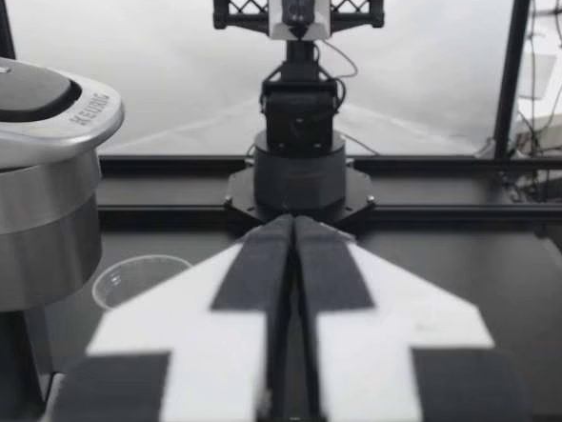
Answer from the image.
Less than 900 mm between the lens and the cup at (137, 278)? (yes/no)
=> yes
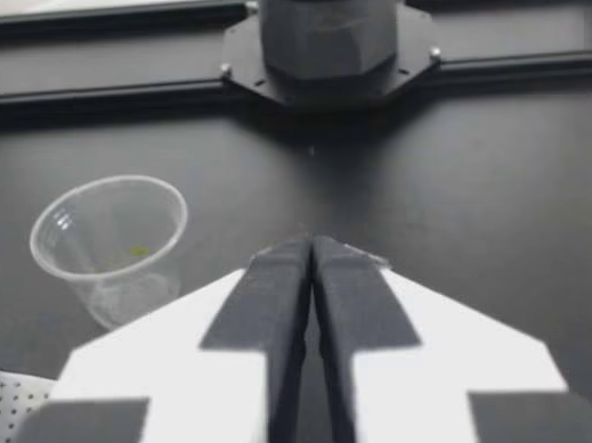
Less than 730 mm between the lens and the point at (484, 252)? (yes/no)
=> yes
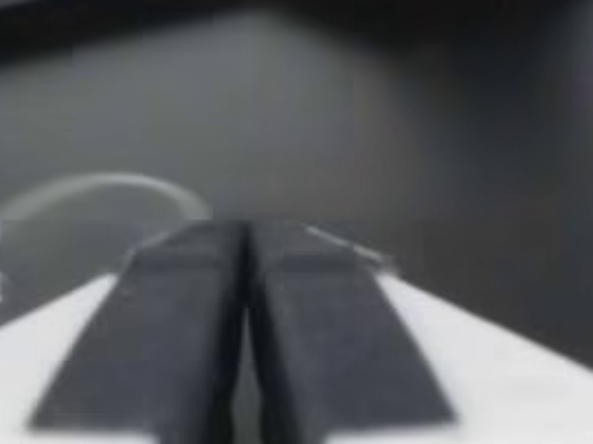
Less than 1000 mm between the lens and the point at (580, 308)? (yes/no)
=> yes
